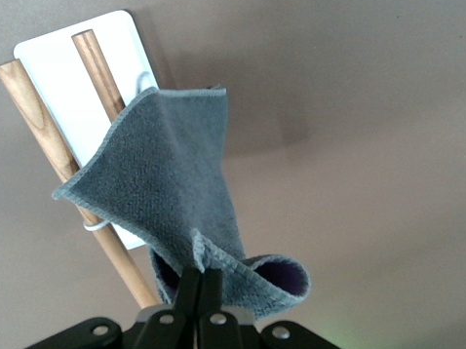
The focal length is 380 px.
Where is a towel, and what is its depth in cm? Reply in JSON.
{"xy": [154, 180], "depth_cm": 19.6}
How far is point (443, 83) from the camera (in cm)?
41.8
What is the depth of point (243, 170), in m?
0.42
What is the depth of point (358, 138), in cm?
43.1
